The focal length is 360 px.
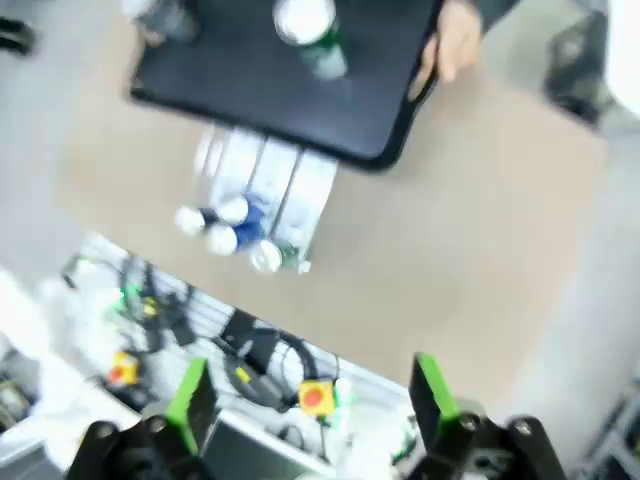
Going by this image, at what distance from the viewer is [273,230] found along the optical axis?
0.672 metres

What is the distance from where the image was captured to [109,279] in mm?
891

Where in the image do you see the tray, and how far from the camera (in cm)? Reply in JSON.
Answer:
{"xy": [280, 80], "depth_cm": 41.6}

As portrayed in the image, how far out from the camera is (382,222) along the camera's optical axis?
0.639 meters

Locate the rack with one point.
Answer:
(262, 195)

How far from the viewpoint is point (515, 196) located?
589mm

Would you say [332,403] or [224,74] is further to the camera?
[332,403]

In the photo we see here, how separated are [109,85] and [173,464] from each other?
2.963 feet

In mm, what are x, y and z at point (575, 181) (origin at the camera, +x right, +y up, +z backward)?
(481, 126, -563)

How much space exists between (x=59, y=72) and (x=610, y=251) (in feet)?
10.753

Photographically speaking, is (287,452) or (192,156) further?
(287,452)

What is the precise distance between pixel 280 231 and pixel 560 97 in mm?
1453

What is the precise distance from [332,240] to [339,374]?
0.365 metres

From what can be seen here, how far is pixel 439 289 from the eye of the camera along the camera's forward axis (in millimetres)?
634

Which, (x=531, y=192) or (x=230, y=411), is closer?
(x=531, y=192)

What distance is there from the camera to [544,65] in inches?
51.17

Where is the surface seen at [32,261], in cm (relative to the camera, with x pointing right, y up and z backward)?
(-197.1, -9.2, -193.5)

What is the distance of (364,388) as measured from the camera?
2.724 ft

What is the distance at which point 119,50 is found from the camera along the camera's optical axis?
0.692m
